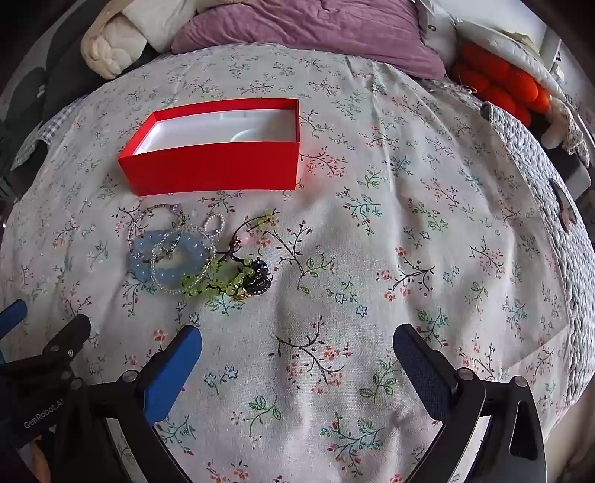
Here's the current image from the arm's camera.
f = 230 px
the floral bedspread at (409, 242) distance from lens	0.195 m
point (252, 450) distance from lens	0.112 m
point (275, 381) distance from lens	0.137 m
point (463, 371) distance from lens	0.061 m
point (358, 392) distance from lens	0.138 m
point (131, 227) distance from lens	0.185 m
